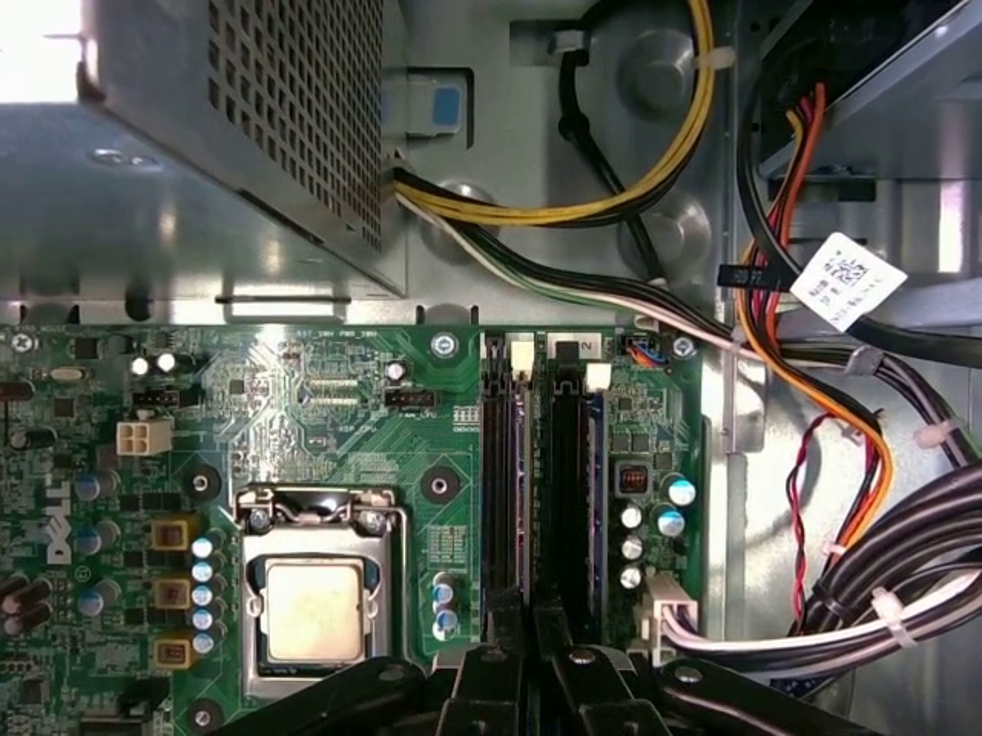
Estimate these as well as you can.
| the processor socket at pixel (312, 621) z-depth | 18 centimetres |
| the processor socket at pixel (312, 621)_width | 3 centimetres |
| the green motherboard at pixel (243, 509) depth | 19 centimetres |
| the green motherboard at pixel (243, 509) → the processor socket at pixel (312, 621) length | 4 centimetres |
